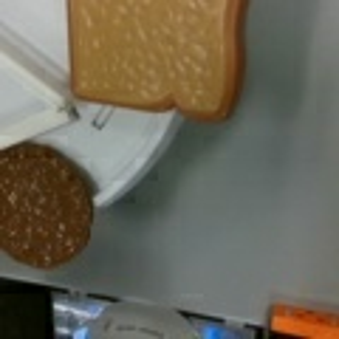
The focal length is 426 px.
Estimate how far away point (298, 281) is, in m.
0.333
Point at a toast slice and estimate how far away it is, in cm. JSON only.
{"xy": [156, 52], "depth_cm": 18.3}
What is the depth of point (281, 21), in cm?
27.7
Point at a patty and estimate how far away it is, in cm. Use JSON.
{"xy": [43, 204], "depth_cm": 24.1}
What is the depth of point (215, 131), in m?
0.308
